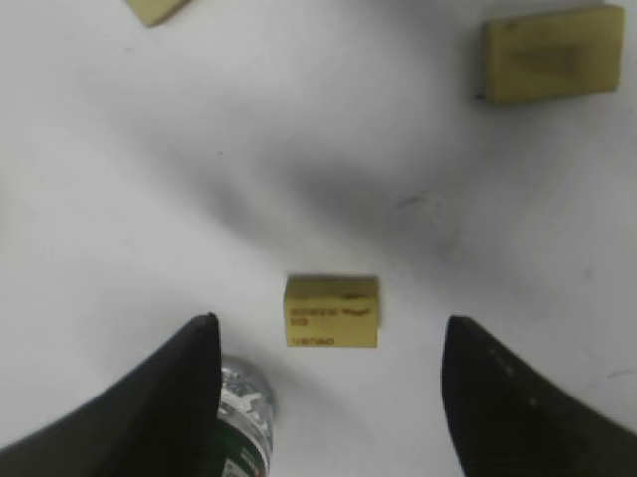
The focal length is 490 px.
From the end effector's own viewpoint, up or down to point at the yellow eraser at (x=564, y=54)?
up
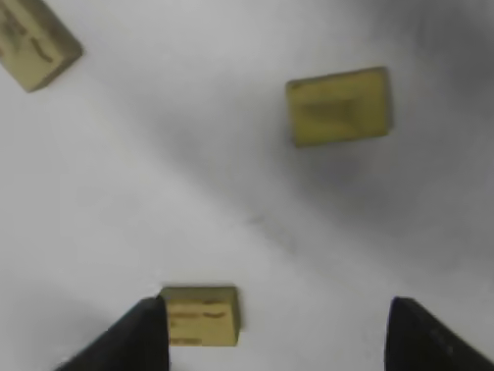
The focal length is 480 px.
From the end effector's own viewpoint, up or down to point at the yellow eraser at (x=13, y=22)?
up
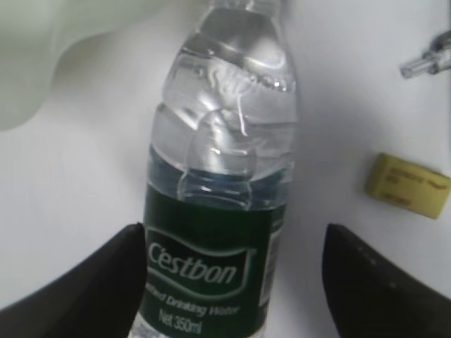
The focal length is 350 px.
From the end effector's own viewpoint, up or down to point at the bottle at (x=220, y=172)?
up
